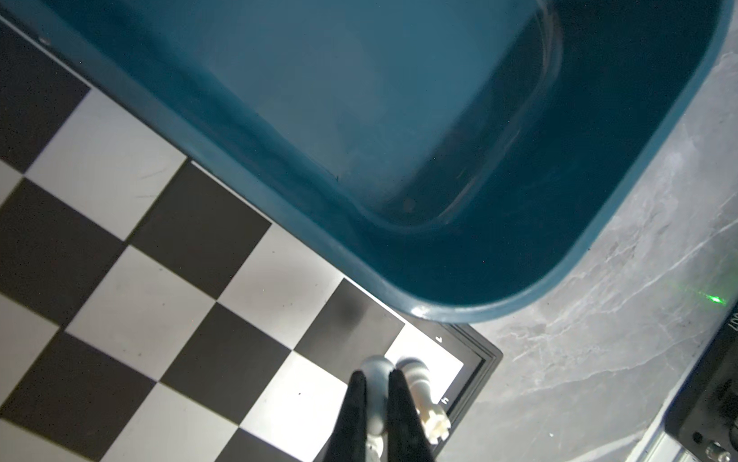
camera proximity the spot at pixel (x=316, y=258) vs the spot at pixel (x=521, y=67) = spot at pixel (x=316, y=258)
estimated depth of the dark blue tray at pixel (x=470, y=311) (cm) = 9
lens-to-spot at pixel (x=667, y=315) distance (cm) = 19
nearer item, the spot at pixel (x=312, y=244) vs the white rook at pixel (x=425, y=395) = spot at pixel (x=312, y=244)
